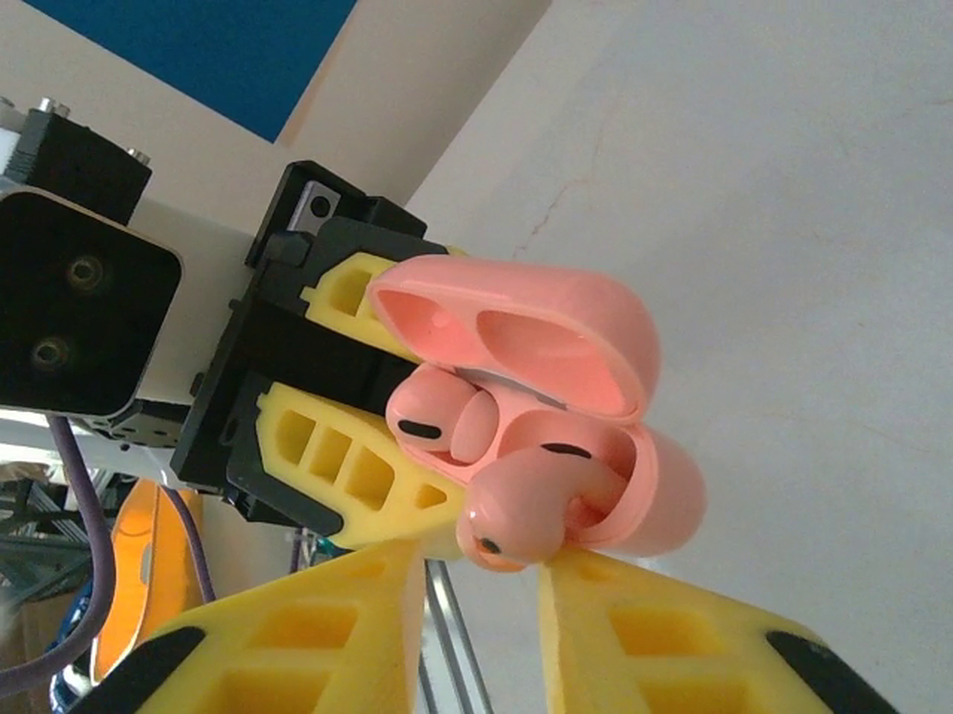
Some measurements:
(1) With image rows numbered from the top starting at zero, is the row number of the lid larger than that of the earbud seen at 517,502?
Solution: no
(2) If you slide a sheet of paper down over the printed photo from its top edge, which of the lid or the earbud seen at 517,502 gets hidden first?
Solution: the lid
